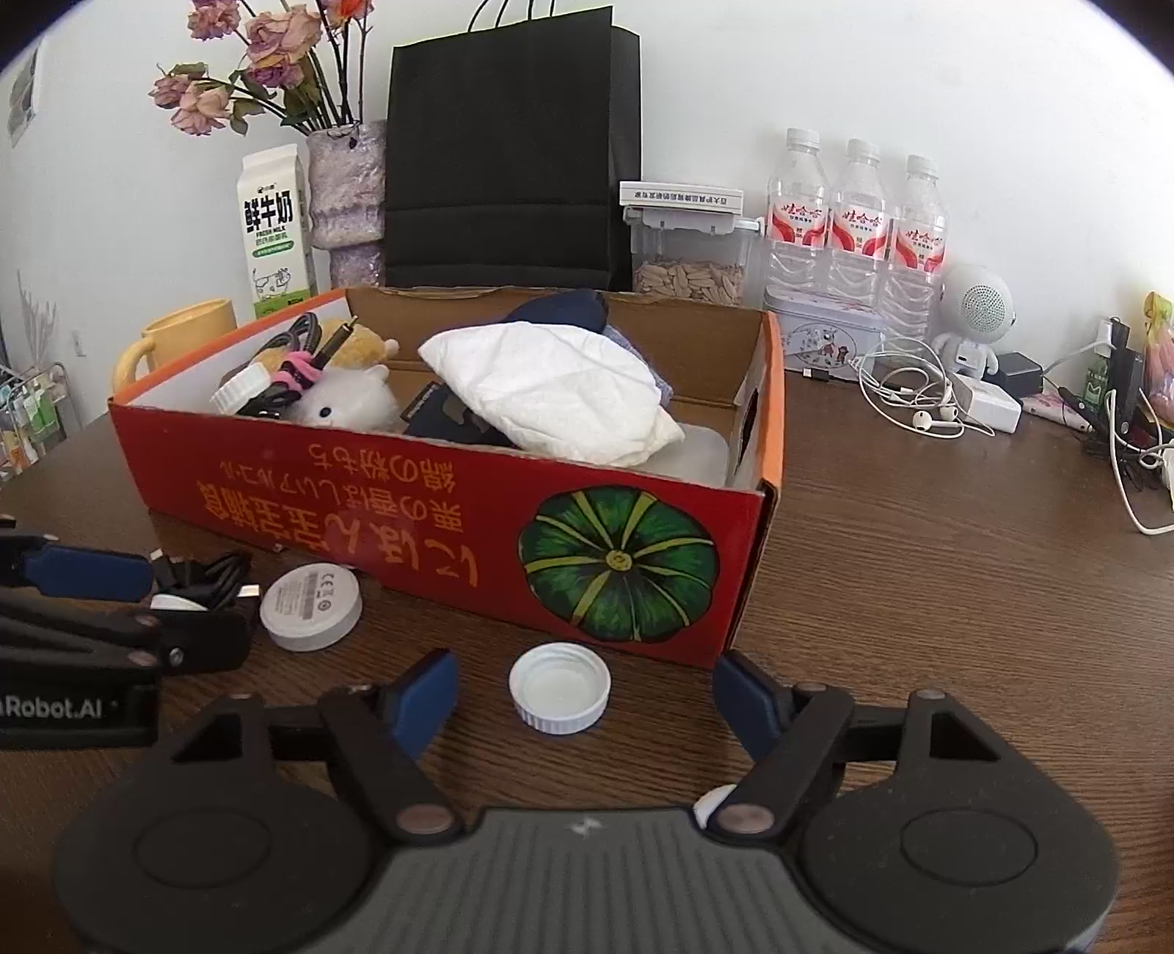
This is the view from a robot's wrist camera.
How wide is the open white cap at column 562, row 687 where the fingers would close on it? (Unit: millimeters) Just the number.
30

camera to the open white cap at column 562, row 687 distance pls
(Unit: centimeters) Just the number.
16

